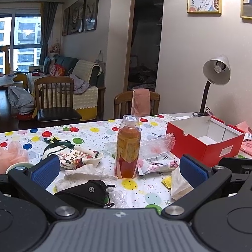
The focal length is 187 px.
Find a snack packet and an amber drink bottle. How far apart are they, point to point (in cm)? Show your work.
Snack packet: pixel (158, 163), depth ≈ 57.5 cm
Amber drink bottle: pixel (127, 147), depth ≈ 49.1 cm
Gap across the image ≈ 12.5 cm
Depth gap = 57.5 - 49.1 = 8.4 cm
Distance = √(gap across the image² + depth gap²) = √(12.5² + 8.4²) = 15.1 cm
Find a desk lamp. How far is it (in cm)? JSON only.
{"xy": [215, 75], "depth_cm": 80.8}
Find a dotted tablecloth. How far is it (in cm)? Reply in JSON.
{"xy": [92, 131], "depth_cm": 81.2}
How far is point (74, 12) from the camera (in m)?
3.29
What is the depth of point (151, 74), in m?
3.96
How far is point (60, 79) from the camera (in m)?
1.96
